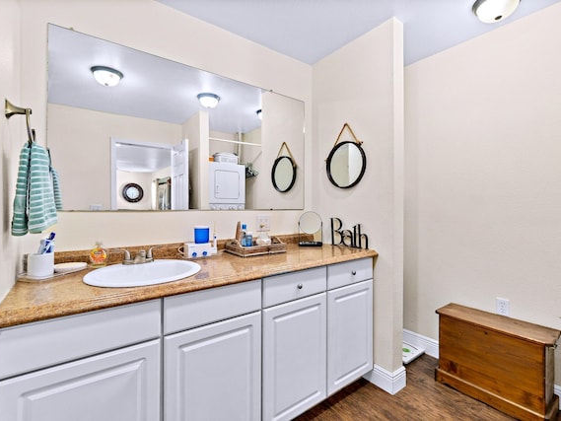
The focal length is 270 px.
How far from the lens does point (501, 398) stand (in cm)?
158

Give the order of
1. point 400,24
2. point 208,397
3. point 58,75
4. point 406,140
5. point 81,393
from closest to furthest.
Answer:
point 81,393, point 208,397, point 58,75, point 400,24, point 406,140

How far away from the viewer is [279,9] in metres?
1.66

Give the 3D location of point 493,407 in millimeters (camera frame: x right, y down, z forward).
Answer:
(1261, 1168, 1602)

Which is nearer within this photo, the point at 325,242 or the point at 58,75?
the point at 58,75

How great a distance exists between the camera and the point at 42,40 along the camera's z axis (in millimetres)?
1271

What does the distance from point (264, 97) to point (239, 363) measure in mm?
1762

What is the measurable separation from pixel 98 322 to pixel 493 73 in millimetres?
2640

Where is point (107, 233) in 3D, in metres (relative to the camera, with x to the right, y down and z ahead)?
(-0.93, 0.12, 1.43)

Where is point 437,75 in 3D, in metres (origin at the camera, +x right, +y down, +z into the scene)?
(1.25, -1.07, 2.15)

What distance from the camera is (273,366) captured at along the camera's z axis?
1.30m

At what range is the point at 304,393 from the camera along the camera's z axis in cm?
142

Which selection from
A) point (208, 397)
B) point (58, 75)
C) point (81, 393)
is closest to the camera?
point (81, 393)

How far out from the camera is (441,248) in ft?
6.98

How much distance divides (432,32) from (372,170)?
42.1 inches

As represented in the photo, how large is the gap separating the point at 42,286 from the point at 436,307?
248cm

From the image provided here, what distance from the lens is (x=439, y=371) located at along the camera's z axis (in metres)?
1.83

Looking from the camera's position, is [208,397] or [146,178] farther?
[146,178]

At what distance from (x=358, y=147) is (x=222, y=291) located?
1385 millimetres

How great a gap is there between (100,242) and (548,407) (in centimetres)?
257

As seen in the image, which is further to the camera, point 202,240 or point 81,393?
point 202,240

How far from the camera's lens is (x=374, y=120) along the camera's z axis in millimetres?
1842

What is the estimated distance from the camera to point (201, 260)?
1.50 meters
